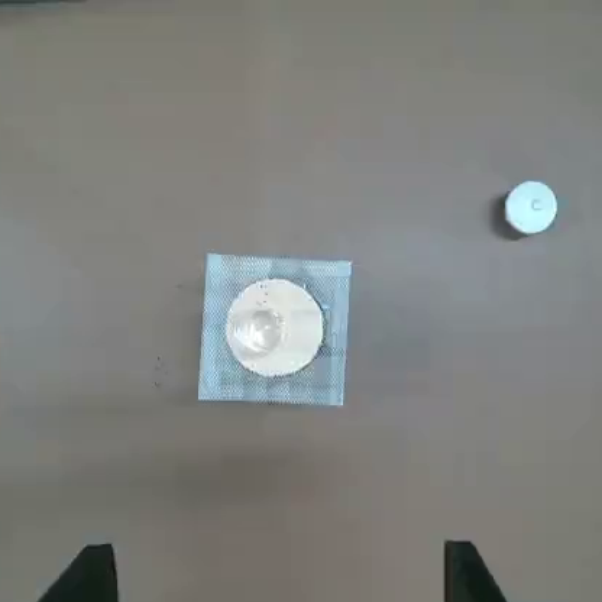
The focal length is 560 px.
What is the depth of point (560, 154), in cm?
58.4
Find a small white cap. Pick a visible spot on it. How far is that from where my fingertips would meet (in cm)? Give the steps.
Where the fingertips would meet: at (285, 546), depth ≈ 15.6 cm
Small white cap: at (531, 209), depth ≈ 56.2 cm
Forward = object depth − fingertip depth = 56.2 − 15.6 = 40.6 cm
Right of the fingertips ≈ 22.6 cm
Down from the fingertips ≈ -19.6 cm
Straight-line distance = √(forward² + right² + down²) = √(40.6² + 22.6² + (-19.6)²) = 50.4 cm
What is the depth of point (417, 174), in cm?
59.1
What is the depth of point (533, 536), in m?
0.60
